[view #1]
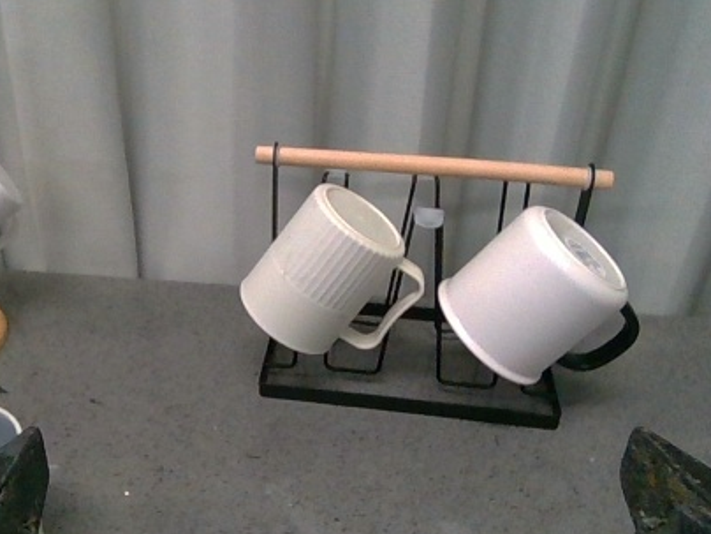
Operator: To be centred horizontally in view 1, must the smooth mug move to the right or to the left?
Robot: left
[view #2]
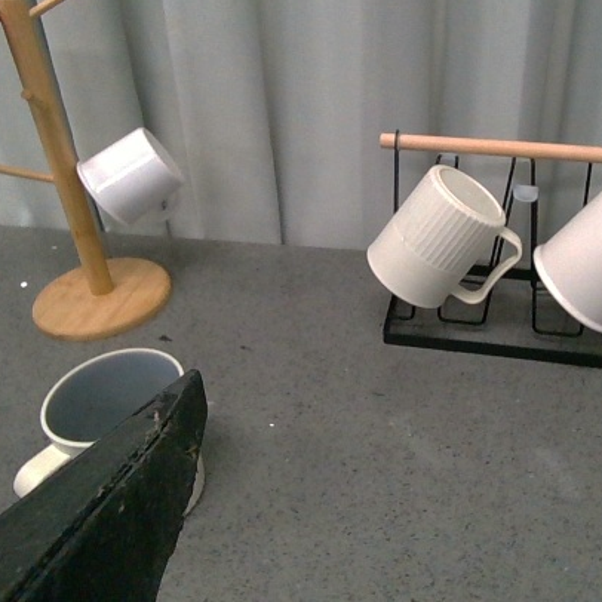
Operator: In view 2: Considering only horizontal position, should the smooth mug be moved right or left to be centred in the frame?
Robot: right
